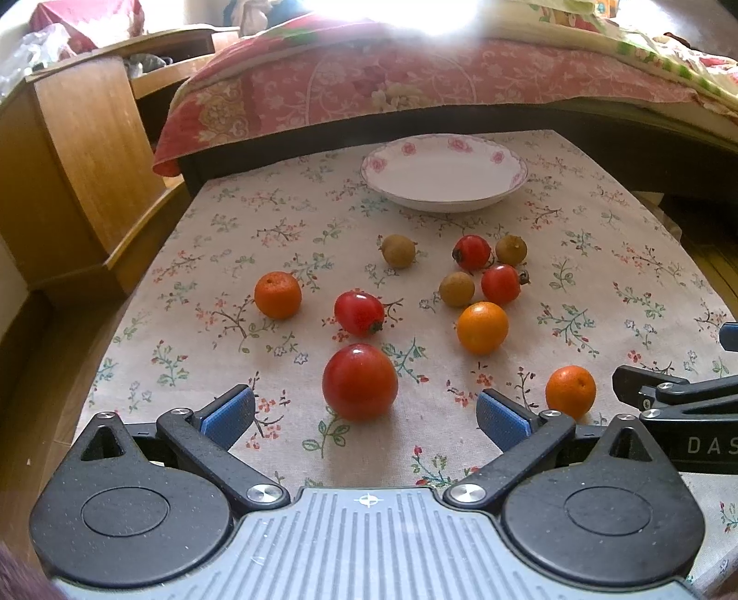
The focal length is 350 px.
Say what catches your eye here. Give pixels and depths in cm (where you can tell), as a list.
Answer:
- large tomato (360, 382): 17.5 cm
- wooden cabinet (69, 153)
- red floral quilt (392, 79): 40.8 cm
- empty white plate (444, 172): 37.8 cm
- floral tablecloth (286, 222): 35.7 cm

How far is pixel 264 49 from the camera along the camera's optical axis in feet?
1.206

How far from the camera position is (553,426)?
0.085m

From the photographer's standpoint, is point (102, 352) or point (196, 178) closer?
point (196, 178)

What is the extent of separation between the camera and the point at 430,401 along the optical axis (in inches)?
7.85

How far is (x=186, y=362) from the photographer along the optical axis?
0.781 ft

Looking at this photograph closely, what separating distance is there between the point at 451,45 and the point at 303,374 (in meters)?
0.487

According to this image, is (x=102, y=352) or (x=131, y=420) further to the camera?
(x=102, y=352)

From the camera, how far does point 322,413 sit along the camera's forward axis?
201mm

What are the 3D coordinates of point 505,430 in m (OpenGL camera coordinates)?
(0.048, -0.041, -0.108)

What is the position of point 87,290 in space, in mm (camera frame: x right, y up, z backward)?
(-755, 58, -698)

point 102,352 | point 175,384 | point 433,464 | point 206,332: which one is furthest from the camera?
point 102,352

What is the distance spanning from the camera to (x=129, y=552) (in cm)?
3.6

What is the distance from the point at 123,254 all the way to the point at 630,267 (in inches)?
38.74

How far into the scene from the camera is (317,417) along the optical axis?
0.655 ft

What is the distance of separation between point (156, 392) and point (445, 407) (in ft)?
0.675

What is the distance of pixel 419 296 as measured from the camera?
0.260m

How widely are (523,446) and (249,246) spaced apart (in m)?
0.322
